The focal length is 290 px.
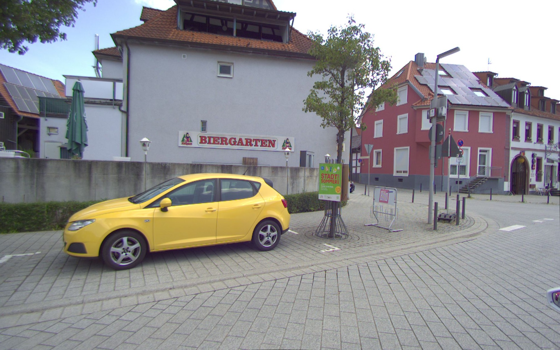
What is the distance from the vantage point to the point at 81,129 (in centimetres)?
968

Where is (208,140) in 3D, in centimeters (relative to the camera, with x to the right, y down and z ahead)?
(-378, -182, 1475)

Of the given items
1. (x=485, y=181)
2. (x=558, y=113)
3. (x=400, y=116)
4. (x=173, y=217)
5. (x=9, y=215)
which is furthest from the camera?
(x=558, y=113)

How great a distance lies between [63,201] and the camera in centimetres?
717

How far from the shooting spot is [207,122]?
1476cm

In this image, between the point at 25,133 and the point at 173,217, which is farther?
the point at 25,133

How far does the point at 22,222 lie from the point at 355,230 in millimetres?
8010

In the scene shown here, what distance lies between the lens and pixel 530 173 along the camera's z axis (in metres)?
29.9

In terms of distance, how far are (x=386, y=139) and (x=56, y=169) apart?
29.5 m

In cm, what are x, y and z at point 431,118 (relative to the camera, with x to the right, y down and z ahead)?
(474, -180, 914)

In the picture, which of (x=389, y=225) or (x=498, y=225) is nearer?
(x=389, y=225)

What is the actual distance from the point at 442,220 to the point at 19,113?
3327 centimetres

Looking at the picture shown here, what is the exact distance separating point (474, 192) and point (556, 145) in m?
14.3

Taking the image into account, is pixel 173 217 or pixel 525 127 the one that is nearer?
pixel 173 217

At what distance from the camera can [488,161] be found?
2726cm

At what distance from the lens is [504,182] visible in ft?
91.2

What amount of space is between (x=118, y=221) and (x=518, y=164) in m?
36.6

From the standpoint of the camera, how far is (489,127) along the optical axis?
89.2 feet

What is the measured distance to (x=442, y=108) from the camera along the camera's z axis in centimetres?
888

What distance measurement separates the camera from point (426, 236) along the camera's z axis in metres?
7.02

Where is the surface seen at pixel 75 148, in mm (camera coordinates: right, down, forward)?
(-6943, -939, 9645)

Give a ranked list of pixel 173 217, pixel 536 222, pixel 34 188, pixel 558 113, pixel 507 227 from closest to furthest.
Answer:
pixel 173 217
pixel 34 188
pixel 507 227
pixel 536 222
pixel 558 113

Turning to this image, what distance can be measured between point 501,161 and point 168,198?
1272 inches
